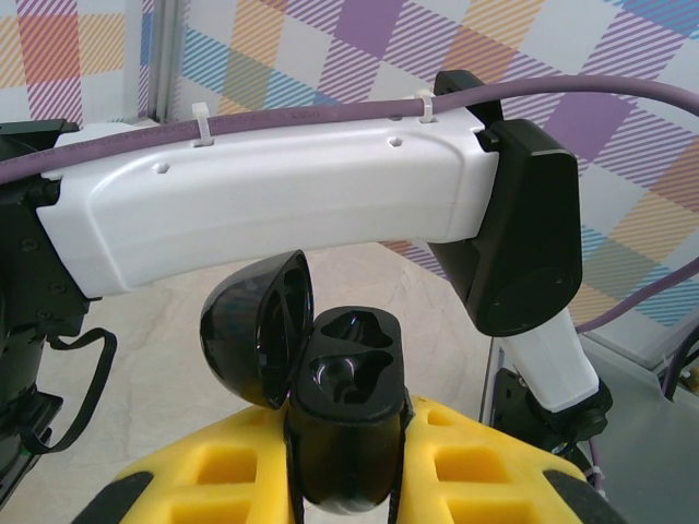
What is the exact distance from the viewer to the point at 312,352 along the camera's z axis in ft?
0.273

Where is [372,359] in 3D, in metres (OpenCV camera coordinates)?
(0.006, 0.019, 0.083)

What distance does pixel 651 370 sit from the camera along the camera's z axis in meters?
0.724

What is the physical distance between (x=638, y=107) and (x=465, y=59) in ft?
0.794

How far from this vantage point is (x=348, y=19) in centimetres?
65.8

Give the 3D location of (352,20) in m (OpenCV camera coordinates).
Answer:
(0.014, -0.375, 0.657)

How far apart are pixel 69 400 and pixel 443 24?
65.2cm

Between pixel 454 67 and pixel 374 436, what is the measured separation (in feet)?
2.210

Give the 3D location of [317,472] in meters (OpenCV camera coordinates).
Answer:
(-0.004, 0.034, 0.070)

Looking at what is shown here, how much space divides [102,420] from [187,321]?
0.136m

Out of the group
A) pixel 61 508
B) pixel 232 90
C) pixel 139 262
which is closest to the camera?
pixel 139 262

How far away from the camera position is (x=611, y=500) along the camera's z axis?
19.41 inches

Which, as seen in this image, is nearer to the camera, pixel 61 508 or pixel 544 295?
pixel 544 295

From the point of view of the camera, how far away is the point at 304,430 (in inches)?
2.70

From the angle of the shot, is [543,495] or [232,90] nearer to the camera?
[543,495]

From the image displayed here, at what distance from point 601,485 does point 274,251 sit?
518 millimetres

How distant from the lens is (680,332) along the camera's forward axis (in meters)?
0.699

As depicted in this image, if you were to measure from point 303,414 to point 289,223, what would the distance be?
124 millimetres

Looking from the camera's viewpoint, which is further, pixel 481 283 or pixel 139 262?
pixel 481 283

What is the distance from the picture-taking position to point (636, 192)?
2.044ft

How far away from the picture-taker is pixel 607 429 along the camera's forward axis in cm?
58.1

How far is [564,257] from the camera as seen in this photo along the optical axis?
0.690 ft

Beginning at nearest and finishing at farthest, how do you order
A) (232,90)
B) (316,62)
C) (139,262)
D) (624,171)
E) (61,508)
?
(139,262) → (61,508) → (624,171) → (316,62) → (232,90)
